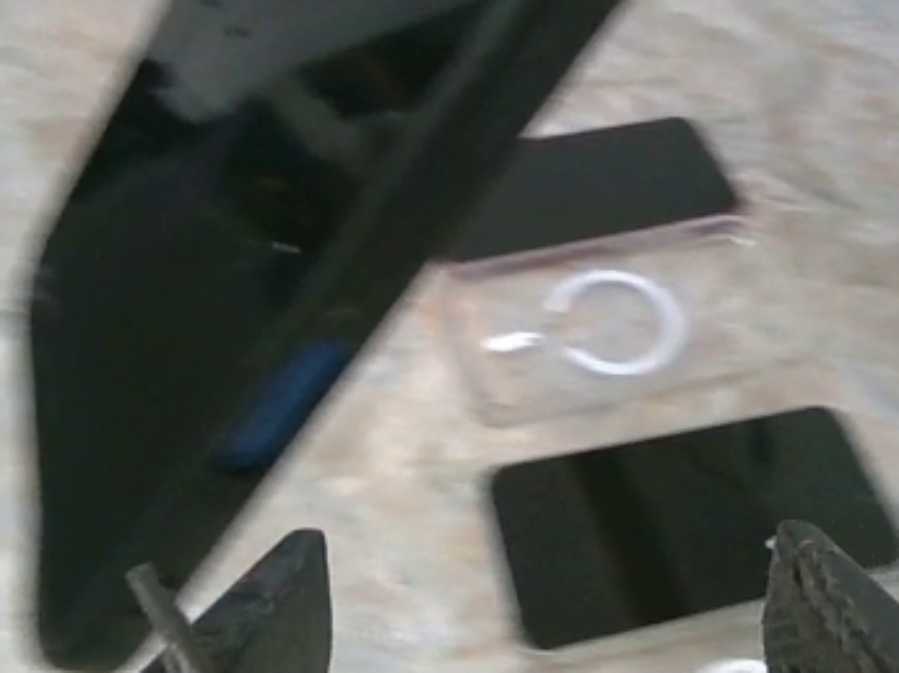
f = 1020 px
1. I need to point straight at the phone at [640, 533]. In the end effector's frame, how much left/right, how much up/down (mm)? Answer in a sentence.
It's 33 millimeters right and 185 millimeters down in the gripper's frame.
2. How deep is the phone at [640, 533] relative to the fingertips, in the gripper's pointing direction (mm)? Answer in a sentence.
Counting only the direction the gripper points, the phone at [640, 533] is ahead of the jaw tips by 200 millimeters.
